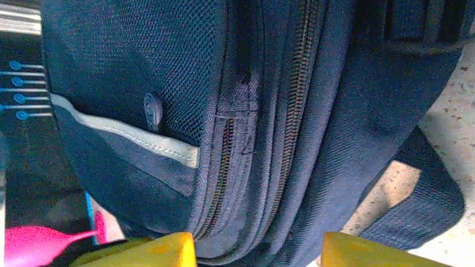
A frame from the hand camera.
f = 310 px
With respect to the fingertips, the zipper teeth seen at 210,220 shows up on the left side of the frame.
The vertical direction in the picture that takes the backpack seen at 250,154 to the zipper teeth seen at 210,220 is down.
